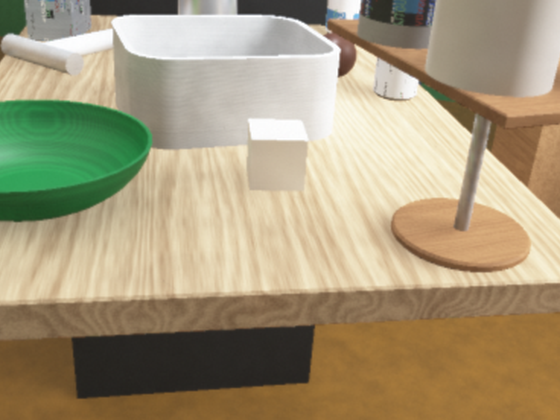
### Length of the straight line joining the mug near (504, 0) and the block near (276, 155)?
Looks like 0.254 meters.

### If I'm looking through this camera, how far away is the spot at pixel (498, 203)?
Approximately 0.598 meters.

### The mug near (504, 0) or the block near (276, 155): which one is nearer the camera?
The mug is closest.

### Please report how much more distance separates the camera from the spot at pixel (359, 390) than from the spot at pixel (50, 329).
It's 1.245 meters deeper.

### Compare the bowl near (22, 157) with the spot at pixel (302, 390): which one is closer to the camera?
It looks like the bowl near (22, 157) is nearer.

